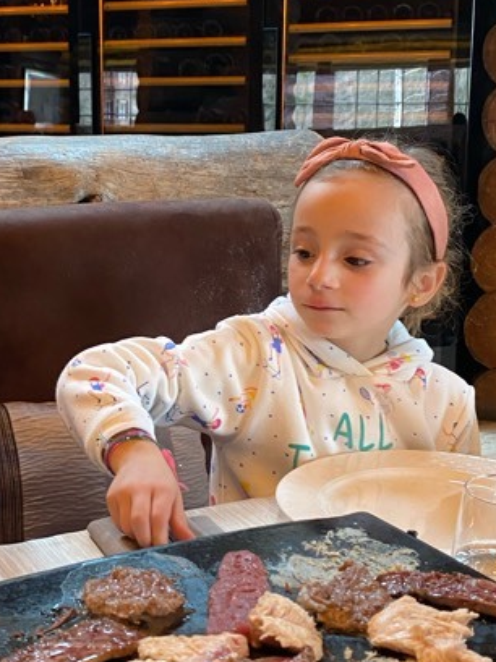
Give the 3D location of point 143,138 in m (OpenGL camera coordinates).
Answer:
(-0.32, 0.58, -2.97)

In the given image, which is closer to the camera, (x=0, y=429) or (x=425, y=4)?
(x=0, y=429)

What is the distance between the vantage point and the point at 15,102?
5.33 m

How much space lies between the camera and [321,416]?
1778 millimetres

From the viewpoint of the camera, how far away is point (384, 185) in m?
1.70

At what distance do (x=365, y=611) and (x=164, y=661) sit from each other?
0.60 feet

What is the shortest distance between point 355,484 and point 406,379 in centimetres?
47

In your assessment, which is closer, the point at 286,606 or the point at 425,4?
the point at 286,606

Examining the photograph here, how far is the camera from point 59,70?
5215 mm

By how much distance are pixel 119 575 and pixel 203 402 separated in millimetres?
875

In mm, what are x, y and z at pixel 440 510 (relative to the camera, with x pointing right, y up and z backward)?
(253, -239, -1331)

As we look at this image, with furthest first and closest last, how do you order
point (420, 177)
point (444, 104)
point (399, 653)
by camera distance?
point (444, 104)
point (420, 177)
point (399, 653)

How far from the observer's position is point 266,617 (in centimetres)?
79

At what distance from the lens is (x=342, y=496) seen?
4.37 ft

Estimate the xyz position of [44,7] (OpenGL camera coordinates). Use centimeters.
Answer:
(-108, 171, -517)

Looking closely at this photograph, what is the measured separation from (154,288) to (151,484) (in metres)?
1.11

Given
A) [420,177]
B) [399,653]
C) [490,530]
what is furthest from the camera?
[420,177]

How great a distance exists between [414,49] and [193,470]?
125 inches

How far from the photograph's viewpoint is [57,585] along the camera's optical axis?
85 centimetres

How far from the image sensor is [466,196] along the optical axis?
184 inches

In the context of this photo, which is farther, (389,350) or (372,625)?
(389,350)

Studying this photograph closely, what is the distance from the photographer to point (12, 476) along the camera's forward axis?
1888mm

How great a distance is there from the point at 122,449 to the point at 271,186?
1.77m
